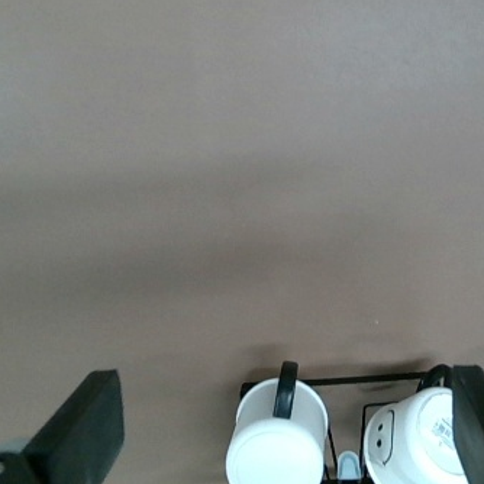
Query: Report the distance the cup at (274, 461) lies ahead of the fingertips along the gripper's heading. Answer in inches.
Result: 11.9 inches
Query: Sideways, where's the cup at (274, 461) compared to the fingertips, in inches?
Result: left: 1.2 inches
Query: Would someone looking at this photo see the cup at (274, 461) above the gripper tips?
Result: no
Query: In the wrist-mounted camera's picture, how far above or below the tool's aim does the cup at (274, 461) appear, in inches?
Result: down: 9.1 inches
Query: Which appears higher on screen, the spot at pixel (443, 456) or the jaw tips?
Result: the jaw tips
